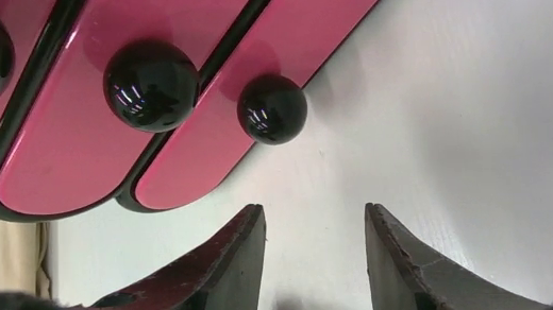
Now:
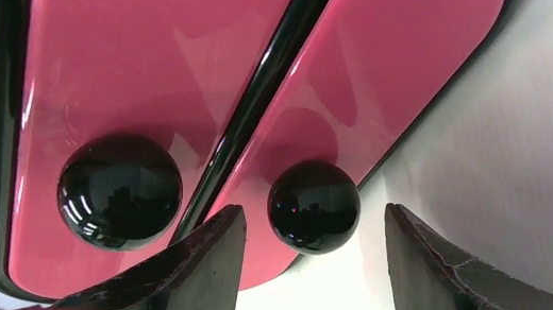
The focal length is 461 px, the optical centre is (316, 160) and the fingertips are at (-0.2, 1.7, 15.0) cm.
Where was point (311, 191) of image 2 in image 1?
[274, 96]
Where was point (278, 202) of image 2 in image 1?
[248, 103]
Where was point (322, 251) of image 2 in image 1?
[278, 141]
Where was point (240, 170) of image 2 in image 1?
[218, 80]
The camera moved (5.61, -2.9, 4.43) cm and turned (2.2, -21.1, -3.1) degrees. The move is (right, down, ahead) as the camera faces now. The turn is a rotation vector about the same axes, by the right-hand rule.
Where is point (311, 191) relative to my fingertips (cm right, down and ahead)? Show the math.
In image 1: (274, 96)
Lens distortion: small
Corrected for the turn = (274, 96) rotated by (-2.2, 21.1, 3.1) degrees = (450, 115)
Parallax in x = 450 - 311 = 139 px
Pixels from centre = 450 - 316 = 134 px
Depth = (focal length · move right - pixels from centre · move ahead) / parallax = (461 · 5.61 - 134 · 4.43) / 139 = (2586.21 - 593.62) / 139 = 1992.59 / 139 = 14.3 cm
Right of the camera = (x - centre x) · depth / focal length = (311 - 316) · 14.3 / 461 = -0.2 cm
Down from the camera = (y - centre y) · depth / focal length = (191 - 160) · 14.3 / 461 = 1.0 cm
Offset = (right, down, depth) - fingertips = (-0.2, 1.0, 14.3) - (-0.2, 1.7, 15.0) = (0.0, -0.7, -0.7) cm
Would the fingertips close on that exact spot? yes
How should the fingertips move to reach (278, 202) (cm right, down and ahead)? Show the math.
In image 1: (248, 103)
Lens distortion: small
Corrected for the turn = (248, 103) rotated by (-2.2, 21.1, 3.1) degrees = (423, 121)
Parallax in x = 423 - 278 = 145 px
Pixels from centre = 423 - 316 = 107 px
Depth = (focal length · move right - pixels from centre · move ahead) / parallax = (461 · 5.61 - 107 · 4.43) / 145 = (2586.21 - 474.01) / 145 = 2112.2 / 145 = 14.6 cm
Right of the camera = (x - centre x) · depth / focal length = (278 - 316) · 14.6 / 461 = -1.2 cm
Down from the camera = (y - centre y) · depth / focal length = (202 - 160) · 14.6 / 461 = 1.3 cm
Offset = (right, down, depth) - fingertips = (-1.2, 1.3, 14.6) - (-0.2, 1.7, 15.0) = (-1.0, -0.4, -0.4) cm
Would the fingertips close on that exact spot? yes
